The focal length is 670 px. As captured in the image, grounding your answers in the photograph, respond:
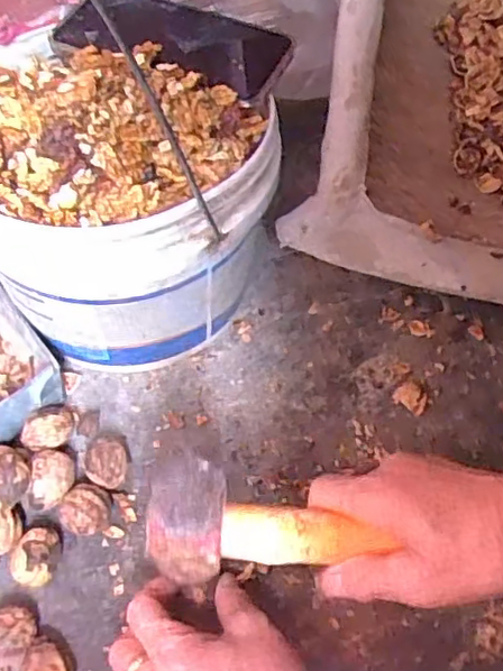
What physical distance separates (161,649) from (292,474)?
15.3cm

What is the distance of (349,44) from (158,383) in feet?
0.982

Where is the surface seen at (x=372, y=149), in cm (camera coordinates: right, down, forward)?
(9.7, -14.9, 52.7)

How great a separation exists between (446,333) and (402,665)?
0.777ft

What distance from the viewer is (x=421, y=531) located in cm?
31.7

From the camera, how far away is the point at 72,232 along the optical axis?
0.366m

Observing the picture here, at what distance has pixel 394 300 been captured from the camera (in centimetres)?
55.0

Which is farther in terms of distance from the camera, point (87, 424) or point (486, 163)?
point (486, 163)

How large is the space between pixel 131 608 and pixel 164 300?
0.180m

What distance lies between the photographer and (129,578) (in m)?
0.431

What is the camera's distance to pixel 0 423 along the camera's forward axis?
0.448m

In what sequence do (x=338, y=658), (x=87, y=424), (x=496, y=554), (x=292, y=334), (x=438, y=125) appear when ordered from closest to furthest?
(x=496, y=554) < (x=338, y=658) < (x=87, y=424) < (x=292, y=334) < (x=438, y=125)

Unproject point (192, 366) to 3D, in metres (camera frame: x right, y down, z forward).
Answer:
(-0.044, 0.022, 0.513)

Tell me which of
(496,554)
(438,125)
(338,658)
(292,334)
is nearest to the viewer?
(496,554)

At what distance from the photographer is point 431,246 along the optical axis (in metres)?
0.511

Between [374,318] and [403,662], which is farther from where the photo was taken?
[374,318]

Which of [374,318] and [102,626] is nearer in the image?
[102,626]

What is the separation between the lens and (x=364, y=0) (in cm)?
50.2

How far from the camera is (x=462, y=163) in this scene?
0.562 meters

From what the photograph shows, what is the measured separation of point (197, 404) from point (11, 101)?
0.240 m

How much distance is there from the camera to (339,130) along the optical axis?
49.4cm

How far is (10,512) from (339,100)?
1.192ft

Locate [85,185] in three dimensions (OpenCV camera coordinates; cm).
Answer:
(-9.6, -8.7, 38.6)
